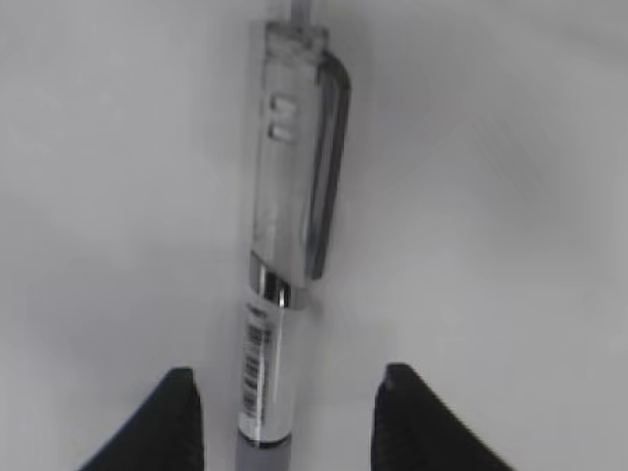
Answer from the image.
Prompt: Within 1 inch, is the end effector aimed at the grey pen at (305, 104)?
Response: No

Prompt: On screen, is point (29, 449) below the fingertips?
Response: Yes

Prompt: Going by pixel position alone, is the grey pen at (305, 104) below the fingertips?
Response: No

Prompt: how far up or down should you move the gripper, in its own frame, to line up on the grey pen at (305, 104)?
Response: Up 4.6 cm

